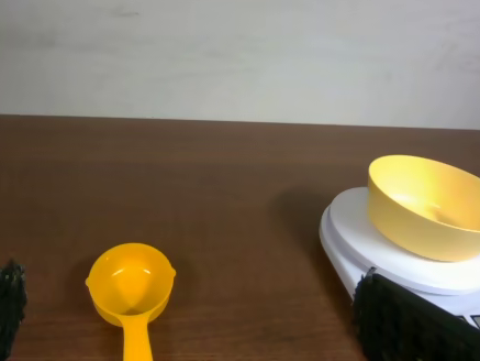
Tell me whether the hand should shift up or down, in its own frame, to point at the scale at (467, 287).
Down.

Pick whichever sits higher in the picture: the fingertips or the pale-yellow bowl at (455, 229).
The pale-yellow bowl at (455, 229).

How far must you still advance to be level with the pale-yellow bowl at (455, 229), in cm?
About 15.4cm.

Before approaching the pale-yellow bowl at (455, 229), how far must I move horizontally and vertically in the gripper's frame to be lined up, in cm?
Right by 20.2cm and down by 9.4cm.

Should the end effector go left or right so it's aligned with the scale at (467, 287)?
Right.

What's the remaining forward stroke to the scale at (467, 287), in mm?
About 144mm.

